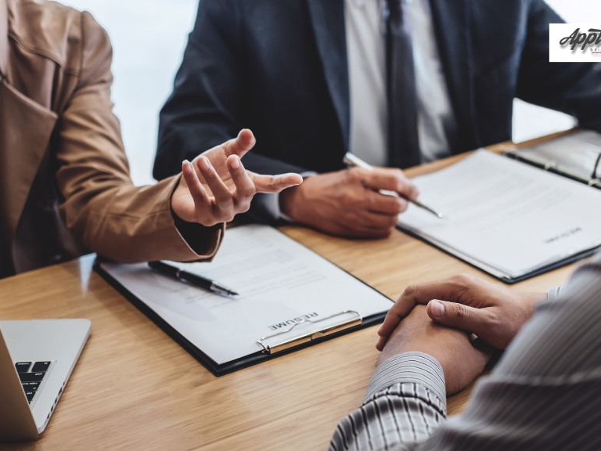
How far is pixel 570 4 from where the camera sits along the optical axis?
251 cm

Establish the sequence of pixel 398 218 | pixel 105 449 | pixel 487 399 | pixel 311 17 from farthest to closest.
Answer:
pixel 311 17, pixel 398 218, pixel 105 449, pixel 487 399

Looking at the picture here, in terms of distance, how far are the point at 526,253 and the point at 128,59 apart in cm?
212

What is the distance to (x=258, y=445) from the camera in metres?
0.61

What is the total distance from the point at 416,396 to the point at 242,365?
245 millimetres

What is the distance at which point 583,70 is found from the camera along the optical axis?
155 cm

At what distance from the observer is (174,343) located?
0.79m

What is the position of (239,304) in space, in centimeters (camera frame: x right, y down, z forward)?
(-9, 12, 86)

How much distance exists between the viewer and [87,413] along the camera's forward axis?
674 mm

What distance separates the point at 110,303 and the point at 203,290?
0.14 metres

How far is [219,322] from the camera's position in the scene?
815mm

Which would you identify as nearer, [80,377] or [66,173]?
[80,377]

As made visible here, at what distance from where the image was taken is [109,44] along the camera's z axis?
4.34ft

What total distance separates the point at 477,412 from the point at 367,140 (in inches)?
49.6

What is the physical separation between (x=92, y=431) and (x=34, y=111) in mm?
757

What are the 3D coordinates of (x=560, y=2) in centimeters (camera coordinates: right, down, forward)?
(116, -99, 255)

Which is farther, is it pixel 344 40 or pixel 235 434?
pixel 344 40

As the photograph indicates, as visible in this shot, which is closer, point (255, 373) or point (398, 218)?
point (255, 373)

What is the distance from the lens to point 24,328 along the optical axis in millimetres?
823

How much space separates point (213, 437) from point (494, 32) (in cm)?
138

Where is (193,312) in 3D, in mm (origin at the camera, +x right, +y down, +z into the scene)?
(-154, 126, 843)

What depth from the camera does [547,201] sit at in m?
1.14

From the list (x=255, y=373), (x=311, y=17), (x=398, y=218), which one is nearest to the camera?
(x=255, y=373)
